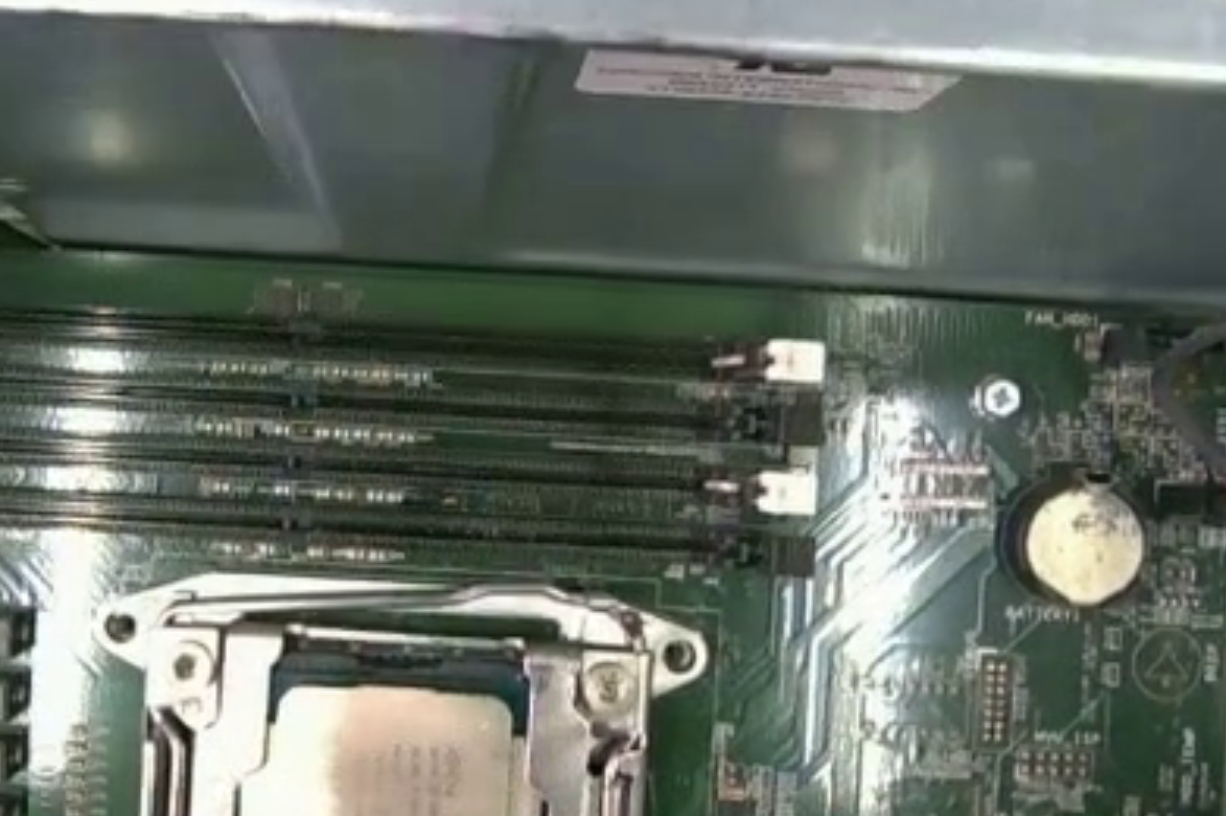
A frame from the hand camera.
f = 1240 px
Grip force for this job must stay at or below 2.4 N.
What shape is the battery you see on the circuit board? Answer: Round
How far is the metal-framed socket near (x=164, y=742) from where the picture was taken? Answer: 20.8 cm.
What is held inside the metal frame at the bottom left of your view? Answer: A computer processor
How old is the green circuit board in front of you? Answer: Can't tell from the photo
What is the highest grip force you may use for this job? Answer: The highest grip force allowed is 2.4 N.
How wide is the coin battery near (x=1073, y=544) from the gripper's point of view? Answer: 2.5 cm.
